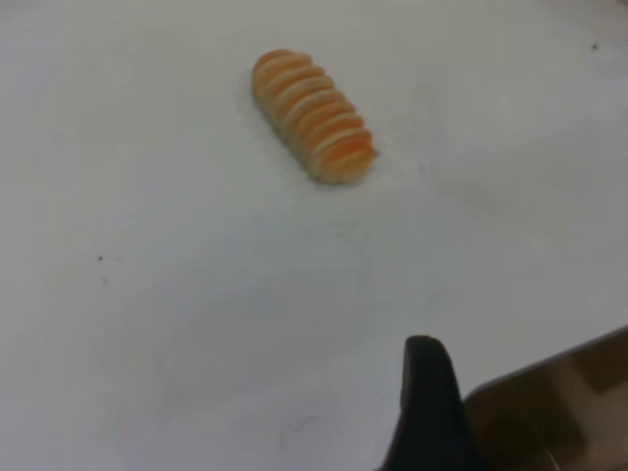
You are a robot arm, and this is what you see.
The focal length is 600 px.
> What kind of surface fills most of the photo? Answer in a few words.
A flat, whitish surface with small dark specks
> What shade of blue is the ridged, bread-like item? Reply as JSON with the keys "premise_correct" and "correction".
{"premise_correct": false, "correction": "The ridged, bread-like item is golden orange-brown, not blue."}
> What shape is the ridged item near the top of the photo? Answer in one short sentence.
It is an elongated oblong with rounded ends.
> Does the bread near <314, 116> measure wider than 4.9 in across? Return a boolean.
False
